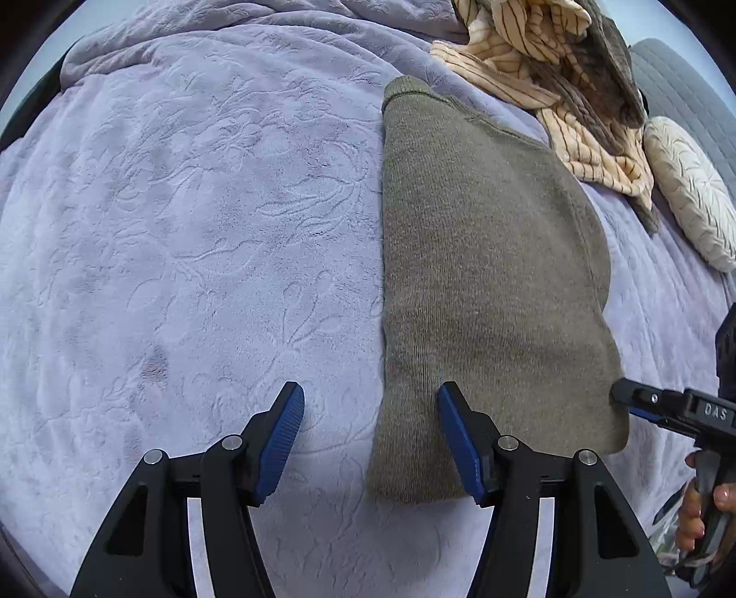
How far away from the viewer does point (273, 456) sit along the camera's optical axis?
80 millimetres

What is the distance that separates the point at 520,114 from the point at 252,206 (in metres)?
0.351

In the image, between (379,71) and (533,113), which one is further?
(533,113)

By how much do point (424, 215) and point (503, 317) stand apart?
0.069 meters

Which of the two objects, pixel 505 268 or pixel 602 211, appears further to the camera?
pixel 602 211

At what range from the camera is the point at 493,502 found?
0.201 ft

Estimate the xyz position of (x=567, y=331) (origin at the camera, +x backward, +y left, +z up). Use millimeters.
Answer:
(-149, -127, -14)

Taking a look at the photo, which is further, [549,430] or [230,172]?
[230,172]

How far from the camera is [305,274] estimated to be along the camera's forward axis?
156 mm

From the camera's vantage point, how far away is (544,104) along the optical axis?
0.844 feet

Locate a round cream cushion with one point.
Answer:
(695,193)

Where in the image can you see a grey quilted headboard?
(681, 88)

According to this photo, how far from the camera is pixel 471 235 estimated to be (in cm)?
14.1

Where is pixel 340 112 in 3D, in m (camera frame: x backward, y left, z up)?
(-0.189, 0.024, 0.163)

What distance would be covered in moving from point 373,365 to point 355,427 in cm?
3.5

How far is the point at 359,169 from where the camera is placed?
0.600 ft

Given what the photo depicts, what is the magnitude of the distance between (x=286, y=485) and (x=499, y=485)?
0.111m

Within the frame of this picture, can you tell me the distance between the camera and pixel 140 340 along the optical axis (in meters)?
0.126

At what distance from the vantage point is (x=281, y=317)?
147 mm
